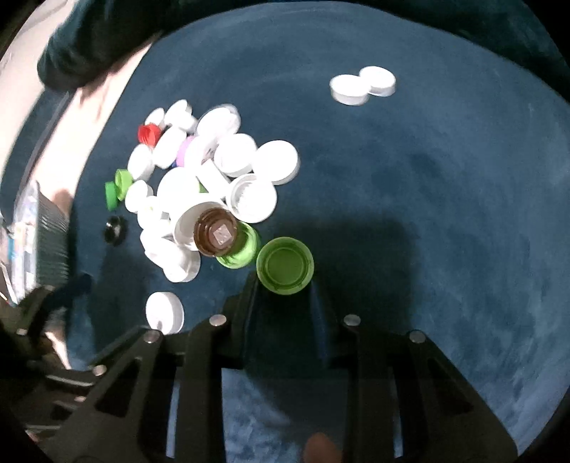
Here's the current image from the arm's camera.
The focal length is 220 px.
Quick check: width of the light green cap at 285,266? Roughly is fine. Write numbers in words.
three centimetres

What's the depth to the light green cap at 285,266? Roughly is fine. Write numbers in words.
eleven centimetres

